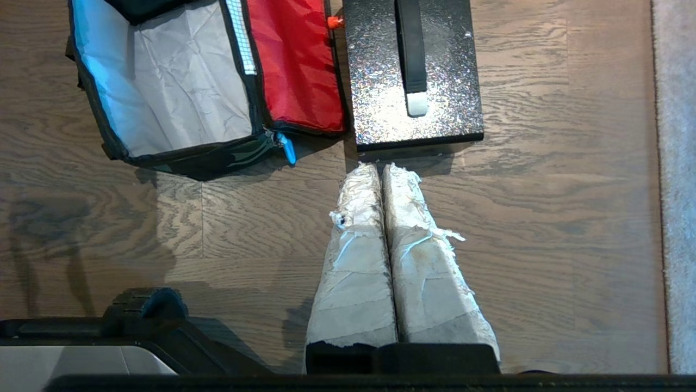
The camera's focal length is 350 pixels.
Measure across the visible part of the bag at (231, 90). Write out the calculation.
Real size ~ 34.8 cm
Opposite edges: (85, 90), (341, 90)
Size in pixels = 341 - 85 = 256 px
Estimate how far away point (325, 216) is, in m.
0.571
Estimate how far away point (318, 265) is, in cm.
57.0
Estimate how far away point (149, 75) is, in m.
0.565
